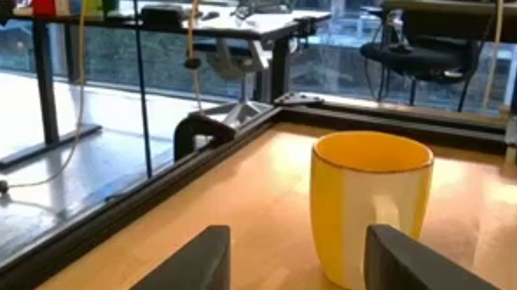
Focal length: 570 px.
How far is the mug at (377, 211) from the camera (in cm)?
39.8
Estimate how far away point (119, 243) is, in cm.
48.6
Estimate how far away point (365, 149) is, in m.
0.448
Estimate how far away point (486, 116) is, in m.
0.816
